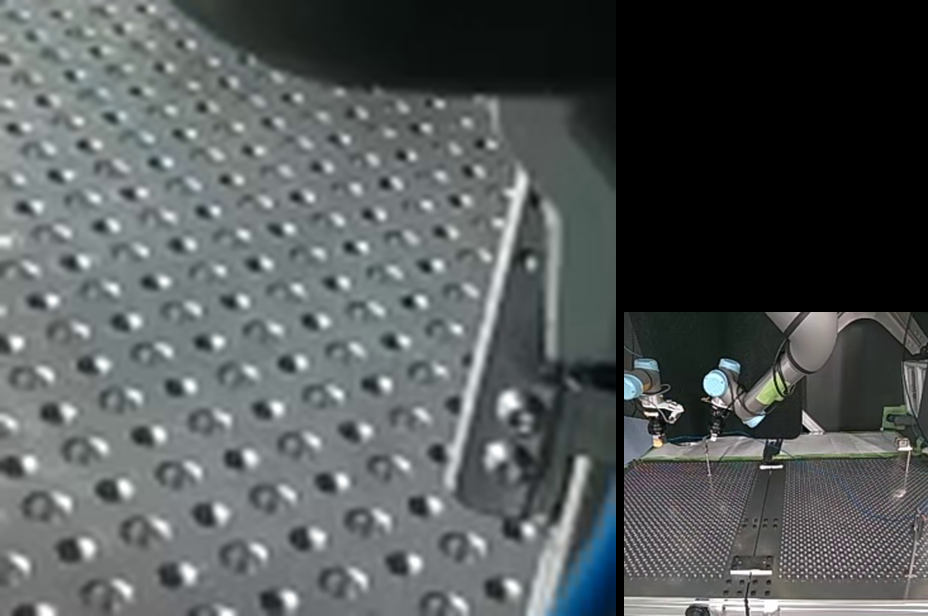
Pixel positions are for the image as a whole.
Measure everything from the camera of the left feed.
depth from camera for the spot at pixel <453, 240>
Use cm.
around 47.8 cm
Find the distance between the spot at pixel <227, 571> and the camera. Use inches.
around 13.8 in
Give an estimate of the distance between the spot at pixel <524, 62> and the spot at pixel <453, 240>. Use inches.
around 15.2 in
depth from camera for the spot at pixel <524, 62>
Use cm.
around 9.3 cm
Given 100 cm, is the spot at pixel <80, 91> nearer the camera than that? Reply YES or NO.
YES
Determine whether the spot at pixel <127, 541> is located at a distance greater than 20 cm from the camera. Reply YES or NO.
YES
